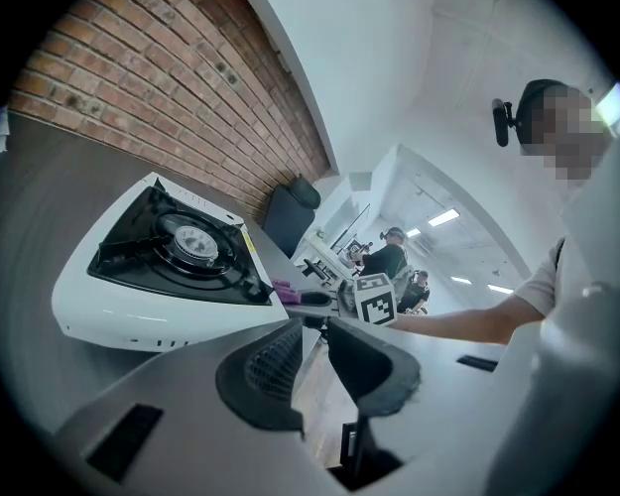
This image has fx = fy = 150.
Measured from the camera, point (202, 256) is 0.2 metres away.
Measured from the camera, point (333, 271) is 1.4 metres away.
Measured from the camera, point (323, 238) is 1.6 metres away.
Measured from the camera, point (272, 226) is 1.0 metres away.
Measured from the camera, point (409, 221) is 4.4 metres away.
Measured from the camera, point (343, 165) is 1.2 metres away.
